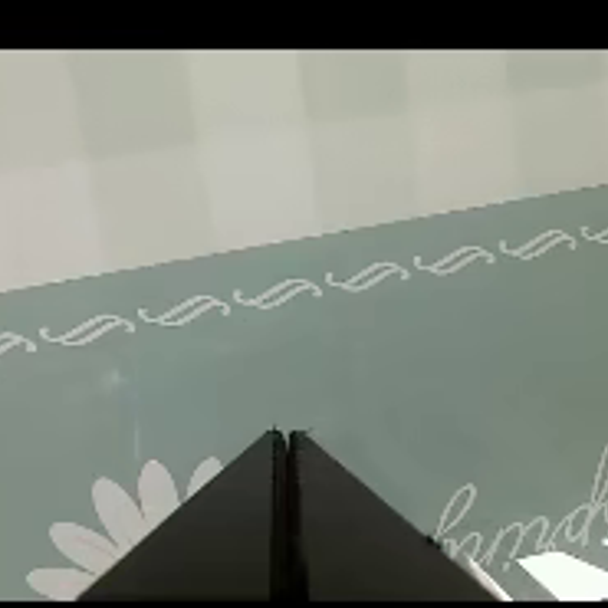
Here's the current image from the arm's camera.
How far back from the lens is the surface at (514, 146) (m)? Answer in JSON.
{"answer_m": 0.302}
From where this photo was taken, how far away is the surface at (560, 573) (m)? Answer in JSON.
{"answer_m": 0.330}
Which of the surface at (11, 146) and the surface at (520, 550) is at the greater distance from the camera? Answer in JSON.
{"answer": "surface at (520, 550)"}
